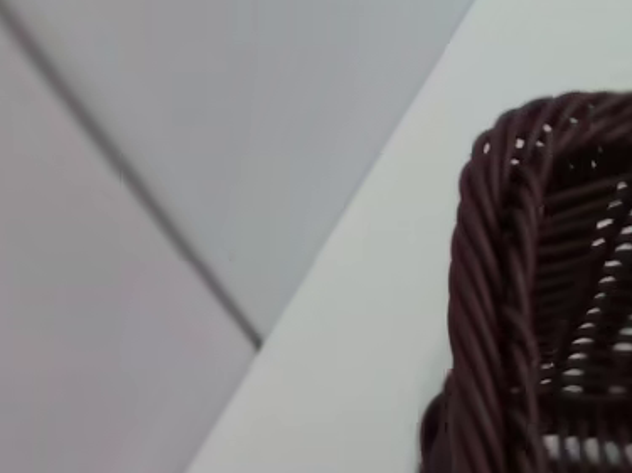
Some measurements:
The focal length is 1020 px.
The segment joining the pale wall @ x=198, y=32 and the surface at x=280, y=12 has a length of five centimetres.
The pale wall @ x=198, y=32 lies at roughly thirty-seven centimetres from the camera.
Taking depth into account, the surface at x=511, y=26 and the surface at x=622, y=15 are five centimetres apart.
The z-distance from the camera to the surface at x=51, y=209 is thirty-three centimetres.
